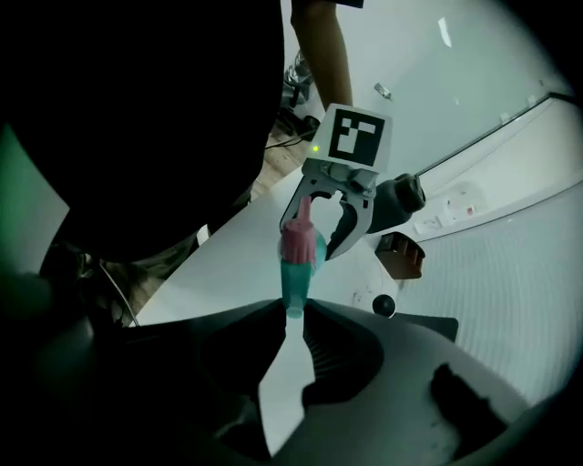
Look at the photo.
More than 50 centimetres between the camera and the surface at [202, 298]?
No.
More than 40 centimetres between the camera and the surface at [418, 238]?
Yes.
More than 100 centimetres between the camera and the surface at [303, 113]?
Yes.
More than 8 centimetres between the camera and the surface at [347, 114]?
Yes.
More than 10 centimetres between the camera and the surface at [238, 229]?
Yes.
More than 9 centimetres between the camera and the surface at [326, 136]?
Yes.
